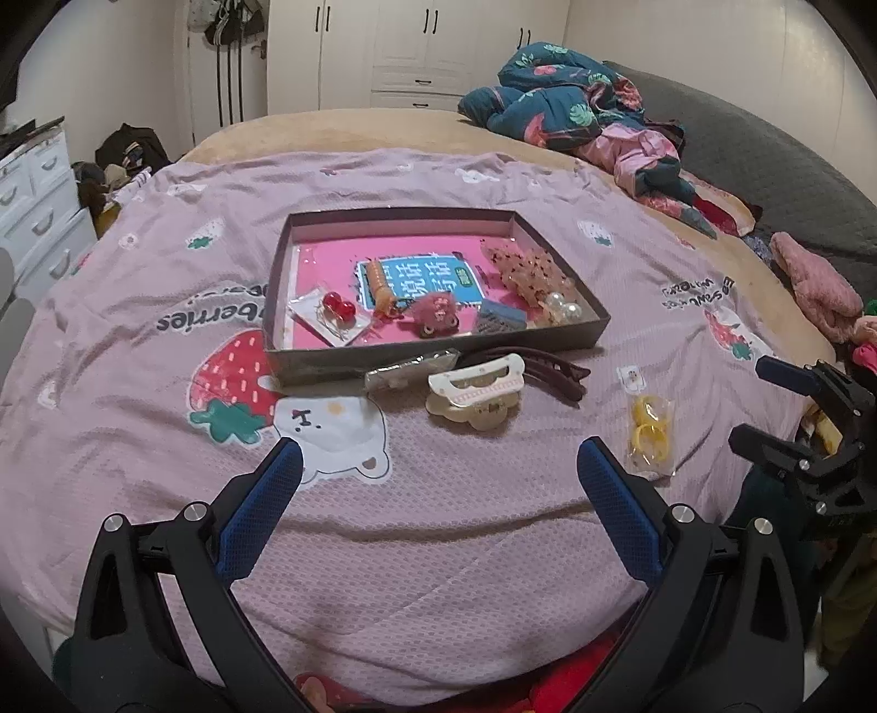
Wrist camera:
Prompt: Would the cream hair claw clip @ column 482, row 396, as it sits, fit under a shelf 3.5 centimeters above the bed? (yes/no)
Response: yes

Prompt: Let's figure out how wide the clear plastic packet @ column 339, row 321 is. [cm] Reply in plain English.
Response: The clear plastic packet @ column 339, row 321 has a width of 3.7 centimeters.

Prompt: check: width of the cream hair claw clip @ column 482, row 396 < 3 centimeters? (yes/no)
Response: no

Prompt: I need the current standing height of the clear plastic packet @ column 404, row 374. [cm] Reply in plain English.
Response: The clear plastic packet @ column 404, row 374 rises 3.1 centimeters from the bed.

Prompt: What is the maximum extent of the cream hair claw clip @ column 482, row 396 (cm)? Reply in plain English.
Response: Judging from the image, the cream hair claw clip @ column 482, row 396 is about 7.1 centimeters long.

